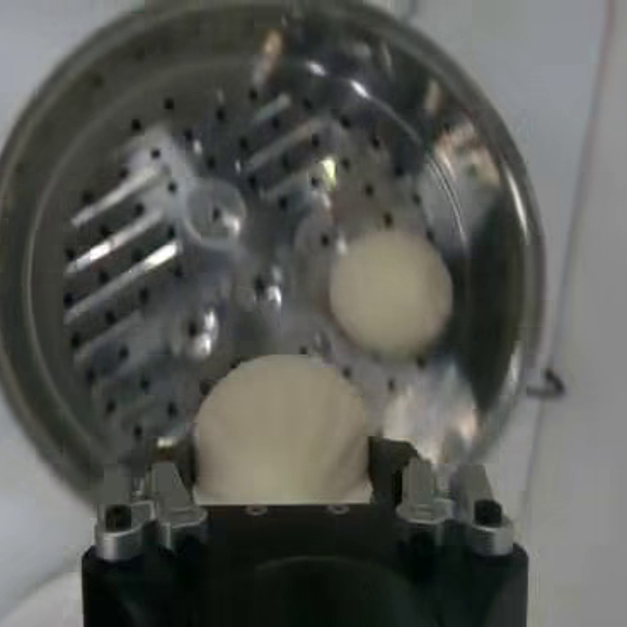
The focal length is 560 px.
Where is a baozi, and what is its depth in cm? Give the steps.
Location: (392, 295)
Edges: (349, 251), (436, 337)
Size in the image = sqrt((436 - 349)**2 + (337 - 251)**2) = 122 px
Physical size ~ 7.1 cm
Depth = focal length * physical size / size in the image = 560 * 7.1 / 122 = 32.6 cm
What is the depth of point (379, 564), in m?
0.143
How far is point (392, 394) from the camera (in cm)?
35.6
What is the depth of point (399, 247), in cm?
32.3
